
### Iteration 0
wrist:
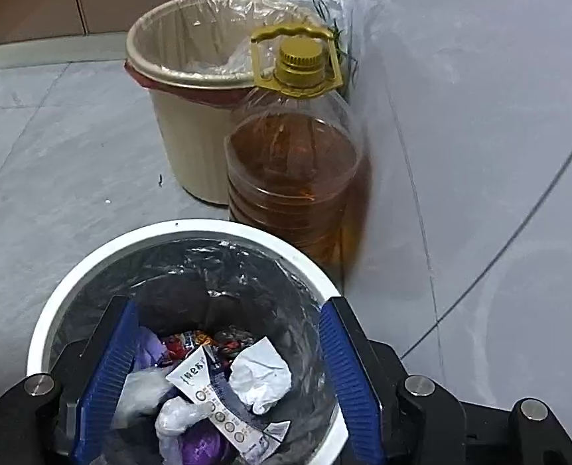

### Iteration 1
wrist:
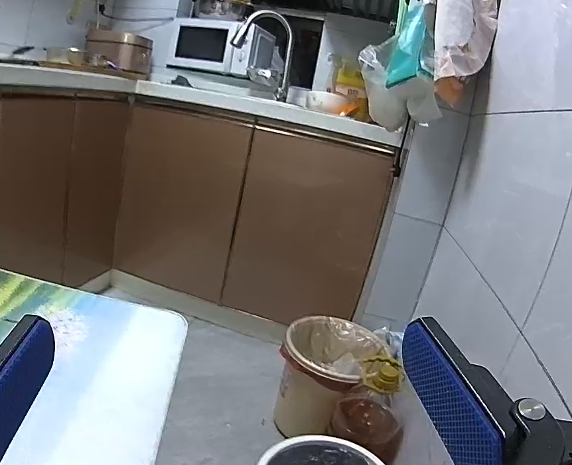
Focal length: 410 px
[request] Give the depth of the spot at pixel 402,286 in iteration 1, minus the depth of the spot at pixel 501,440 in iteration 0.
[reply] 105.3 centimetres.
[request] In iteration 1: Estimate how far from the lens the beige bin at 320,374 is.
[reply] 88.9 centimetres.
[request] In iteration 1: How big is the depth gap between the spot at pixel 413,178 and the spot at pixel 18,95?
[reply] 26.0 centimetres.
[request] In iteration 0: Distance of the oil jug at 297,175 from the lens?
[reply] 44.2 centimetres.
